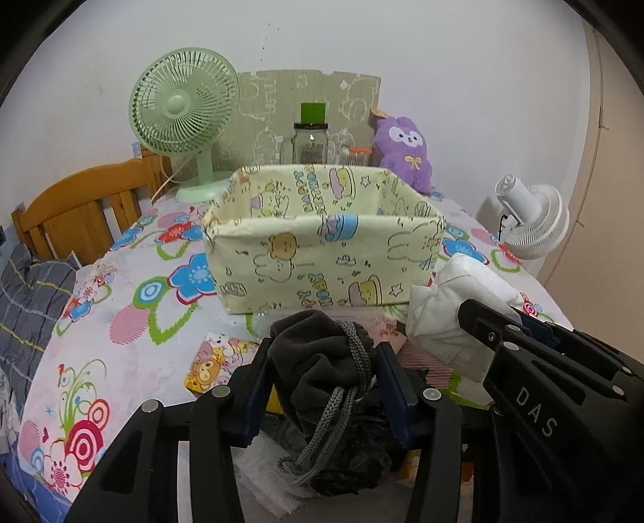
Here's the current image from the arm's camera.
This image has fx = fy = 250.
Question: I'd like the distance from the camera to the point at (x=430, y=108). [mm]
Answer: Close to 523 mm.

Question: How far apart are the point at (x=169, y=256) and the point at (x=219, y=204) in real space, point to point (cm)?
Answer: They're about 16.1 cm apart.

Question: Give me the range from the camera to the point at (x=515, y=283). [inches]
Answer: Depth: 11.0 in.

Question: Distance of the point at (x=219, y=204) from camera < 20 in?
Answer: Yes

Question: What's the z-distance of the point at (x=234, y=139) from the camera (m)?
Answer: Roughly 0.531 m.

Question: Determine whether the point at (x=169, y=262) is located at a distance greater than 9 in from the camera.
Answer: Yes

